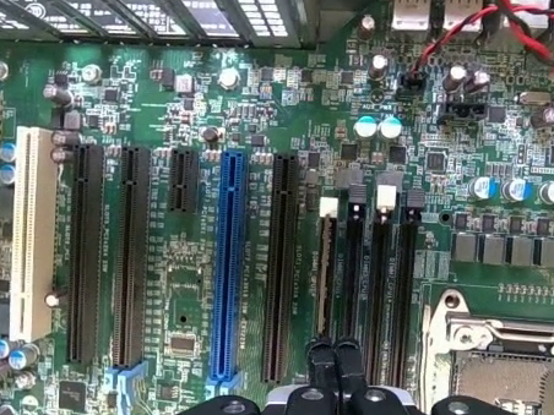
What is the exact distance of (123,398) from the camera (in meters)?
0.189

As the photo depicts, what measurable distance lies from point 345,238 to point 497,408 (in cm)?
9.6

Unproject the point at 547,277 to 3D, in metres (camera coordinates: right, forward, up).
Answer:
(0.103, 0.179, -0.027)

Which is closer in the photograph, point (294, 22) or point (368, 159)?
point (294, 22)

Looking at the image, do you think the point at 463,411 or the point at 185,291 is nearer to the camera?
the point at 463,411

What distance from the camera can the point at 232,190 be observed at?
186 mm

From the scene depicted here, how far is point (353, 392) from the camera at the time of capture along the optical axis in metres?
0.116

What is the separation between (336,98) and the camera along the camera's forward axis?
0.623 ft

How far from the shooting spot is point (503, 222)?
0.181m

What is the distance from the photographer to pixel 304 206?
191 millimetres

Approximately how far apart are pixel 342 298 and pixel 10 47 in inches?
6.82

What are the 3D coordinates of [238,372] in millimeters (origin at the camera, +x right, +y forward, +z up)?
(-15, 193, -67)

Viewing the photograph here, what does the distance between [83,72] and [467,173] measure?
0.522 ft

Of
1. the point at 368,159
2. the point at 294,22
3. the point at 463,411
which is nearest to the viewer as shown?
the point at 463,411

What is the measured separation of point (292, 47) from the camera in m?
0.193

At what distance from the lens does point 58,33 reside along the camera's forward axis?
198 mm

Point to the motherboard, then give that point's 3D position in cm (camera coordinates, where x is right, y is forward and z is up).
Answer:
[196,104], at (-3.2, 19.8, 4.2)

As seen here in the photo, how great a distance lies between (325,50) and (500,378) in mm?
144
